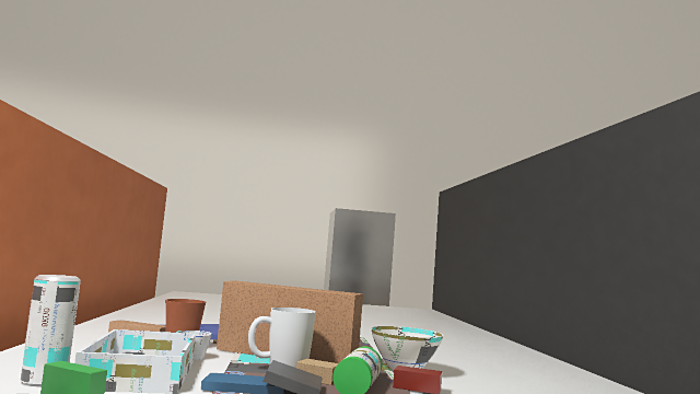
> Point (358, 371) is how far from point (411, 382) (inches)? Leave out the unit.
4.4
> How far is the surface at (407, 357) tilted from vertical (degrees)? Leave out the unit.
33
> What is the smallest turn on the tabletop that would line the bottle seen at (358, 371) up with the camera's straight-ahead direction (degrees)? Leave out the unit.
12
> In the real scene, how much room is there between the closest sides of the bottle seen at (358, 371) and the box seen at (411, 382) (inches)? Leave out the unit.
0.8
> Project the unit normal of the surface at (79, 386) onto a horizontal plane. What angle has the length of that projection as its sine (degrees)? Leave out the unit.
90
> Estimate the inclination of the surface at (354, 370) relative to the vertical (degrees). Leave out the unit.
0
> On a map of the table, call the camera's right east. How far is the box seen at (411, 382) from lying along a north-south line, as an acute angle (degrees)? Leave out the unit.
75
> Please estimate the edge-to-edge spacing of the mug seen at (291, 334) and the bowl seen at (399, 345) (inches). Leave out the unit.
4.2
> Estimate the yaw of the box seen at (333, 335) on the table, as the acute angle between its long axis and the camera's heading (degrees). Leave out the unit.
71
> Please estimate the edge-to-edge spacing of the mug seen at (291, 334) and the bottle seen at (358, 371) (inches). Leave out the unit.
2.7
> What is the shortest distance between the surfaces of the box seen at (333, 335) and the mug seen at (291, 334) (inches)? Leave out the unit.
1.2
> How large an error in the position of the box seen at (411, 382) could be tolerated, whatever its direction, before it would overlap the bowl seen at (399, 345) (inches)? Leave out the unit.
2.0
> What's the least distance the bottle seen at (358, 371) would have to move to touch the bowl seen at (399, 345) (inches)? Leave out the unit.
1.0
